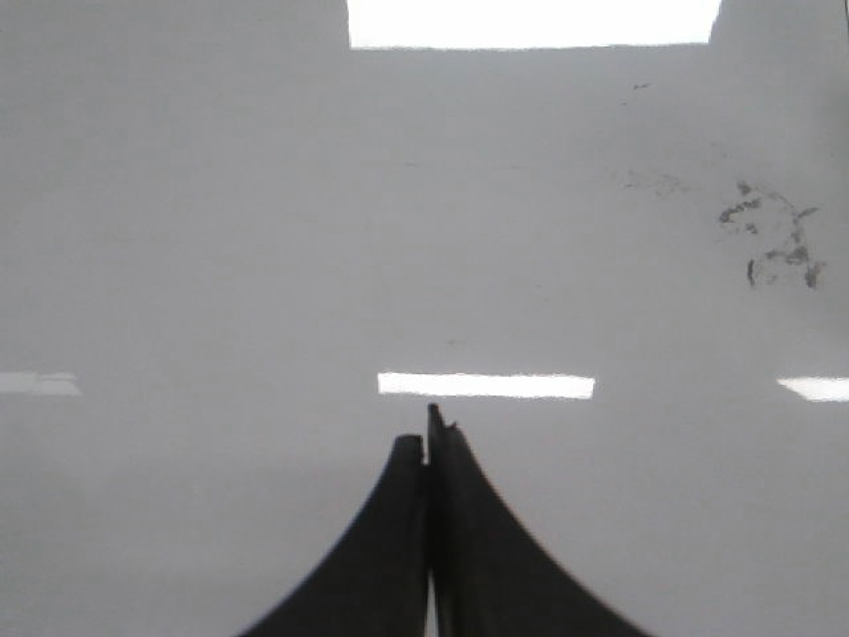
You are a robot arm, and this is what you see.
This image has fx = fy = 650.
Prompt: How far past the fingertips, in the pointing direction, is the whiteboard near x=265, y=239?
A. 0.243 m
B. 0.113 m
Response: A.

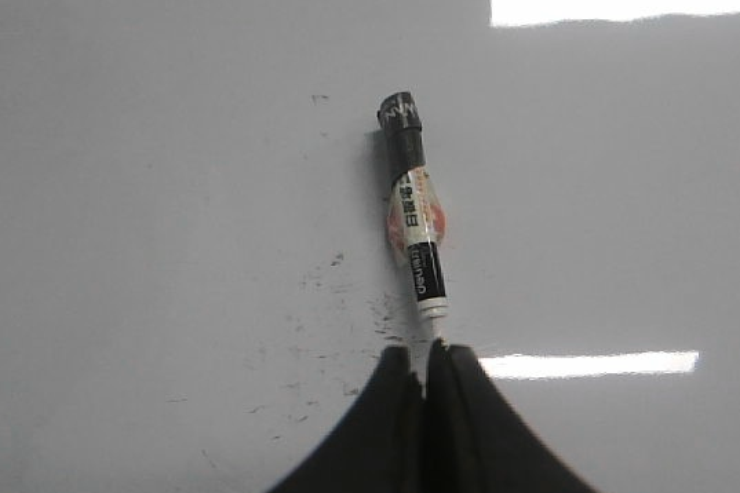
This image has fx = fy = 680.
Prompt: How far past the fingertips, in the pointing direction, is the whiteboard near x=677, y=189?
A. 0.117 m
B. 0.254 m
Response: B.

